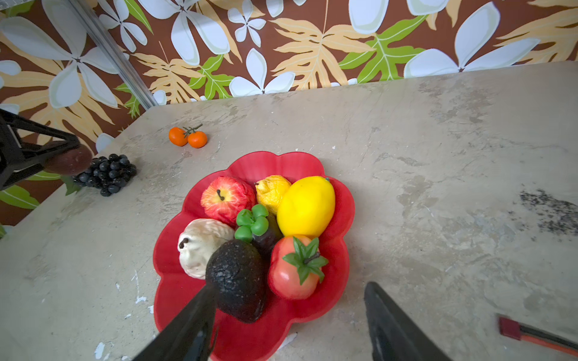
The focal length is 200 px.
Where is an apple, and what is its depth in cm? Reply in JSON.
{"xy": [226, 199], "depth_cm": 26.6}
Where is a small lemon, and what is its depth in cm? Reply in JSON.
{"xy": [271, 189], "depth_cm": 27.6}
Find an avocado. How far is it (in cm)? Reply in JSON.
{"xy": [238, 281], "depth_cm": 18.5}
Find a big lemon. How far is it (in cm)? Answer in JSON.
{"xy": [306, 206], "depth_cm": 22.8}
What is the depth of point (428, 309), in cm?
19.9
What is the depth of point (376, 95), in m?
0.453
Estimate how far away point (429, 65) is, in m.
0.473
